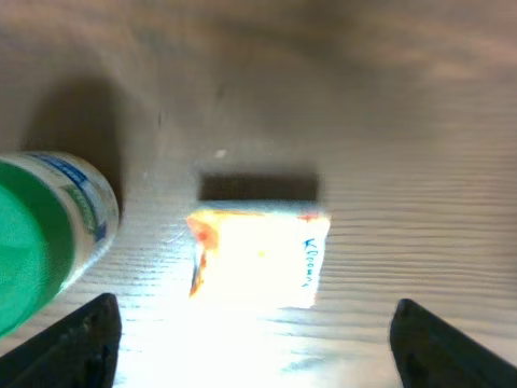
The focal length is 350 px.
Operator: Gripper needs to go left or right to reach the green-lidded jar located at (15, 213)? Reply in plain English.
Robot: Left!
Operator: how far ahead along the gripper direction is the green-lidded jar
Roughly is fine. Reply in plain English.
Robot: Estimated 28mm.
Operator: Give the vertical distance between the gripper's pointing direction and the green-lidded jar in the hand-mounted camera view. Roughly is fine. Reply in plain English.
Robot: Move 17mm up.
